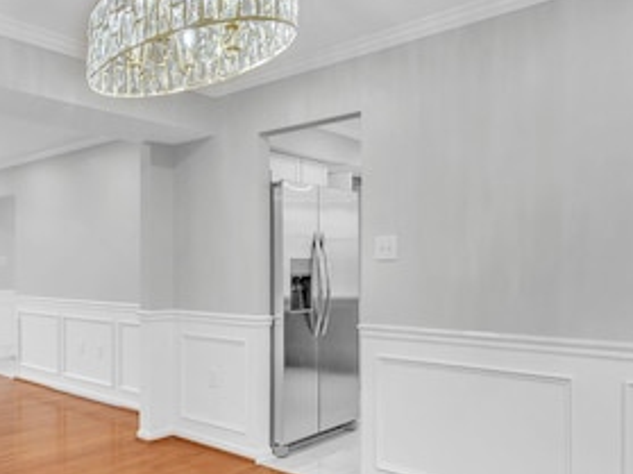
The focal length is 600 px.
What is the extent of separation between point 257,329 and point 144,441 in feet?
4.22

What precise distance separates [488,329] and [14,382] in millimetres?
5487

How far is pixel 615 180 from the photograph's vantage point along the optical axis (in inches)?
113

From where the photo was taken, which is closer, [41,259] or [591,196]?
[591,196]

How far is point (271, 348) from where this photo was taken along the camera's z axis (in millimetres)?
4110

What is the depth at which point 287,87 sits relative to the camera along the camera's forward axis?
13.0 feet

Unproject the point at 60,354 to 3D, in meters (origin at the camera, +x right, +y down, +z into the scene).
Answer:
(-2.72, 1.25, 5.98)

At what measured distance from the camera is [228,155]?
4238 millimetres

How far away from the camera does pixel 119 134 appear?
4.09 meters

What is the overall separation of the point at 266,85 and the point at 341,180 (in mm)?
1648

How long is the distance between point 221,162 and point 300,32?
3.88 feet

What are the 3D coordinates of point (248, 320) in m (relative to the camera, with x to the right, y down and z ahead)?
(-0.49, 0.59, 4.12)

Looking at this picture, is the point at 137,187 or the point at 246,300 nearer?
the point at 246,300

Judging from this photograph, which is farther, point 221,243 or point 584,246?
point 221,243

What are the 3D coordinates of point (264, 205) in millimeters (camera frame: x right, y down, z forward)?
(-380, -205, 4086)

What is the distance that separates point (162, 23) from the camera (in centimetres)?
169

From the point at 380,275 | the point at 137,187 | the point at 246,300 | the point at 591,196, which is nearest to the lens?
the point at 591,196

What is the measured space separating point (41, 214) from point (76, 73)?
3.37 metres

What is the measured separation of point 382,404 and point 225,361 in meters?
1.28

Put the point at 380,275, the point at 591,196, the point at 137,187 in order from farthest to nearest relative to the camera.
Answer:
the point at 137,187 → the point at 380,275 → the point at 591,196

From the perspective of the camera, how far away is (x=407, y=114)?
3.47 meters

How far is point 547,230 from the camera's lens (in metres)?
3.02

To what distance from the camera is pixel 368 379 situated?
11.5 ft
